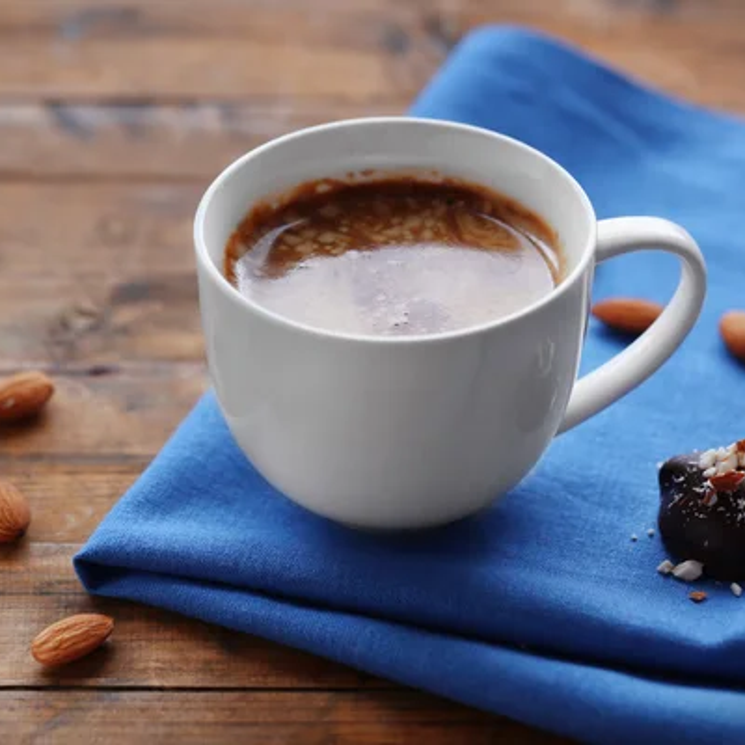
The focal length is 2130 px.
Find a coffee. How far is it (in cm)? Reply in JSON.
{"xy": [392, 257], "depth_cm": 52.5}
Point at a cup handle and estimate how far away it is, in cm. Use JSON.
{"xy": [658, 332], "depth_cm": 51.6}
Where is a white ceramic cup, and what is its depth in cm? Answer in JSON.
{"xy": [436, 382], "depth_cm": 46.9}
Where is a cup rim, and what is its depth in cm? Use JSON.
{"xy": [384, 339], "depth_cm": 46.2}
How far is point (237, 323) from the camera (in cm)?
47.9
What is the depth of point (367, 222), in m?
0.539
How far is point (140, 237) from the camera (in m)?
0.661
